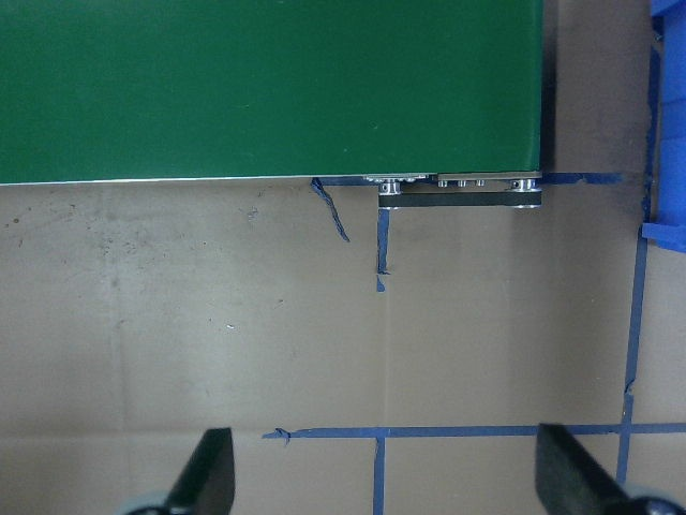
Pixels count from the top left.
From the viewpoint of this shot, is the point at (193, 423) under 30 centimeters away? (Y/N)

N

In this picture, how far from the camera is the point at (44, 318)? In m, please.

Looks like 0.459 meters.

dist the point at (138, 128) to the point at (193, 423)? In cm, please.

It's about 27.5 centimeters.

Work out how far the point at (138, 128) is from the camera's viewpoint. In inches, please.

14.5 inches.

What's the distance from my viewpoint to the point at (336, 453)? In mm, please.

481 millimeters or so.

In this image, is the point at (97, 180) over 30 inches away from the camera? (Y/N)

N

